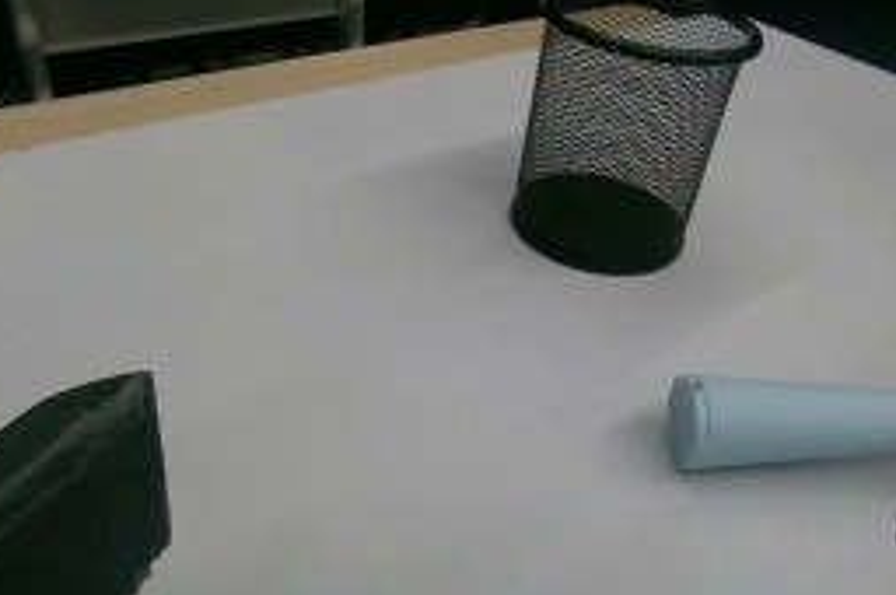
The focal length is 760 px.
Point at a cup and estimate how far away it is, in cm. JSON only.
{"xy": [642, 57], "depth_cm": 27.2}
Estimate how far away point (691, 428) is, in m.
0.24
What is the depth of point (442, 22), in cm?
220.7
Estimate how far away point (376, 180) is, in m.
0.37
